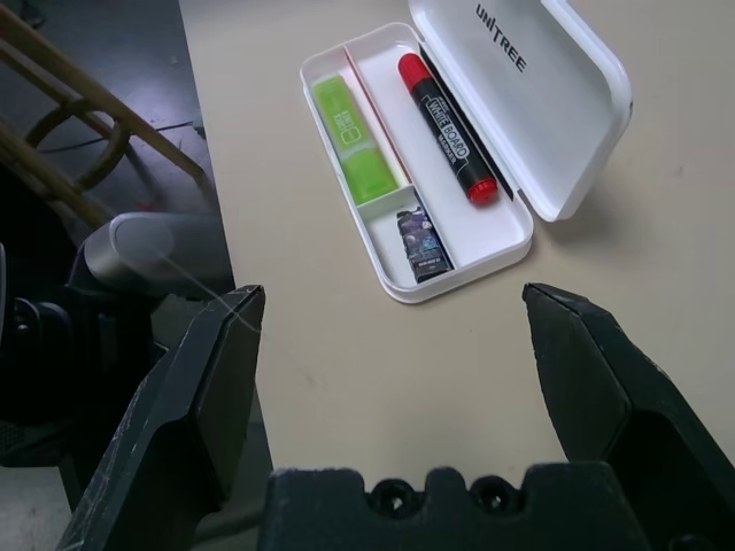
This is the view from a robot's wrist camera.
When the surface at (172, 418) and the surface at (489, 57) are compared by camera distance, the farther is the surface at (489, 57).
From the viewpoint of this photo, the surface at (379, 195) is 266 mm away.
Of the surface at (439, 308) and the surface at (154, 202), the one farther from the camera is the surface at (154, 202).
Seen from the camera, the surface at (650, 149) lies at a depth of 253 mm.
